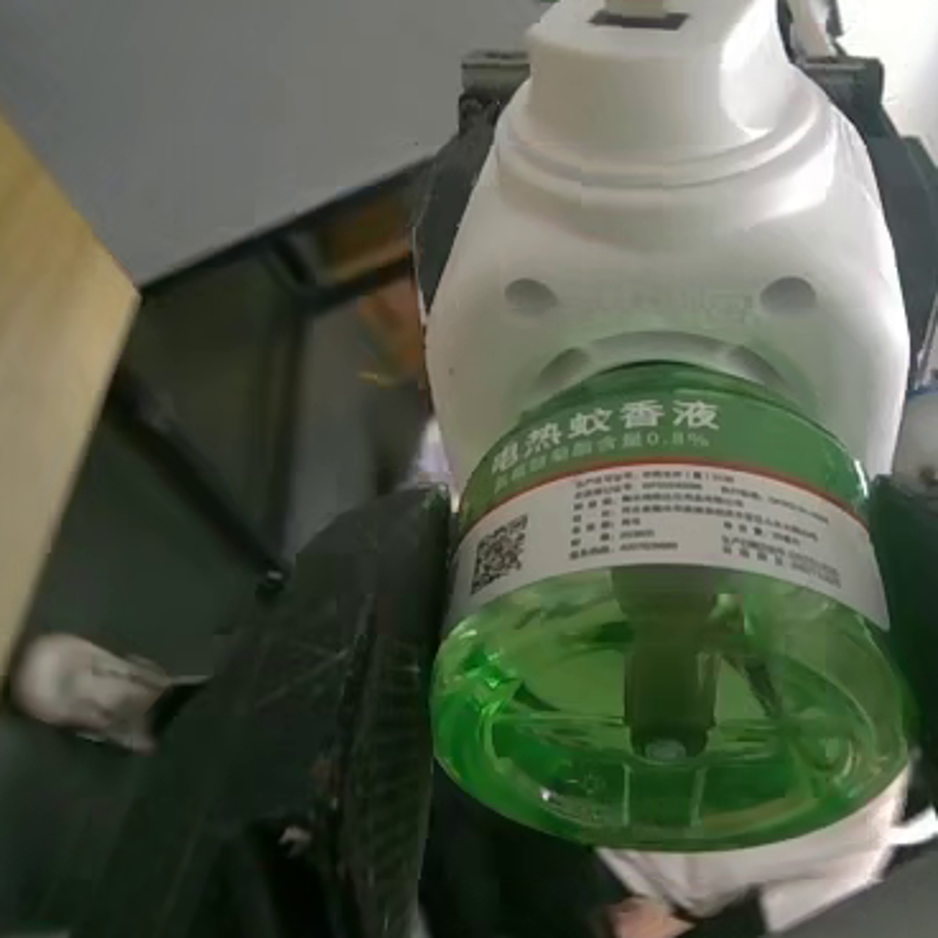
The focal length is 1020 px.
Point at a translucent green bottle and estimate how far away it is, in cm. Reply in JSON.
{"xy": [663, 674], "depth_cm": 7.8}
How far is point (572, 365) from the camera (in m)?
0.105
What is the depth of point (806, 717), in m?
0.081
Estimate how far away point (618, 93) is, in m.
0.091
